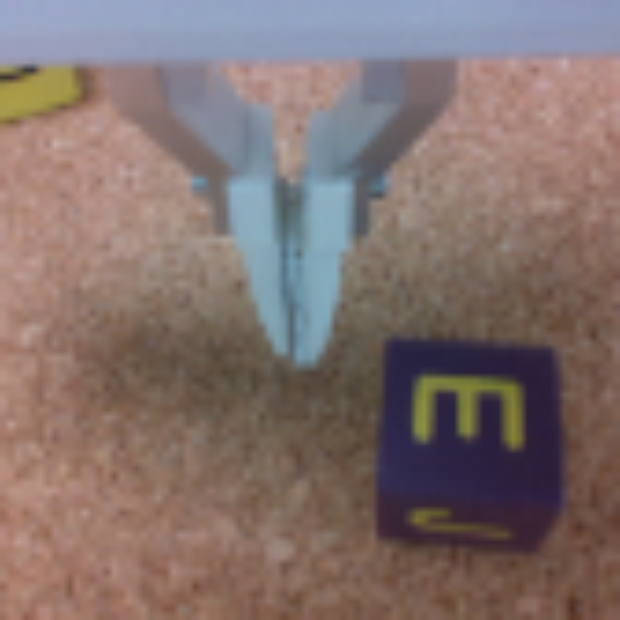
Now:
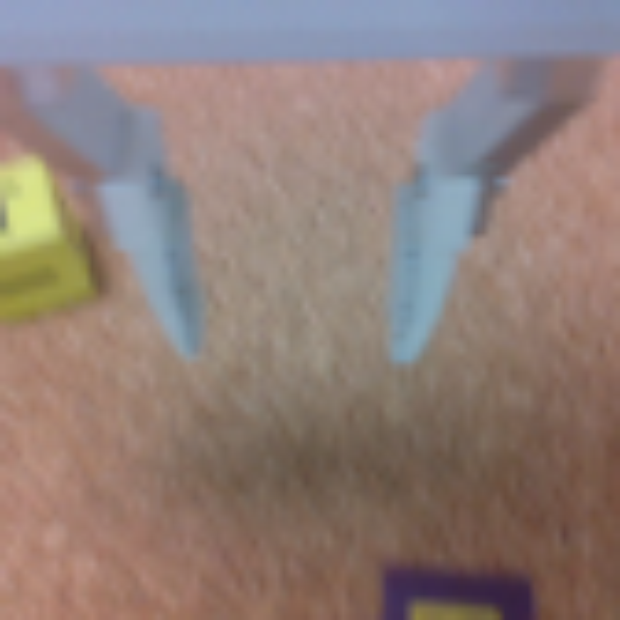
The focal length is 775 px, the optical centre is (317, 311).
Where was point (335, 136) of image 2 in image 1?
out of view
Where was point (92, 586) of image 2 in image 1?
[64, 375]
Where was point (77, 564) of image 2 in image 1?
[48, 354]
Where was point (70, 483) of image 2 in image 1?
[41, 275]
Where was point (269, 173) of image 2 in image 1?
out of view
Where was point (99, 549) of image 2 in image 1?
[72, 340]
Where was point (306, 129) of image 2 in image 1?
out of view
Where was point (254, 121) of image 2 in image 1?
out of view
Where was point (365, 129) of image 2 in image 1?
out of view
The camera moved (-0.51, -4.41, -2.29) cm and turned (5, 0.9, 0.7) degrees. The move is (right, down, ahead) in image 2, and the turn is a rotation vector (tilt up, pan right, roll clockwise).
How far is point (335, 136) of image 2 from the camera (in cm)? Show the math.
Match in image 1: out of view, so can't triangulate
Depth by eye ≈ 31.5 cm
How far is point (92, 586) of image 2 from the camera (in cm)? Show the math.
Match in image 1: (64, 375)
Lens distortion: small
With the camera's turn undone = (64, 375) rotated by (-5, -0.9, -0.7) degrees = (49, 448)
Shift in y = 448 - 586 = -138 px
Pixels from centre = 448 - 311 = 137 px
Depth = (focal length · move down - pixels from centre · move ahead) / shift = (775 · (-4.41) - 137 · (-2.29)) / (-138) = (-3417.75 - (-313.73)) / (-138) = -3104.02 / (-138) = 22.5 cm
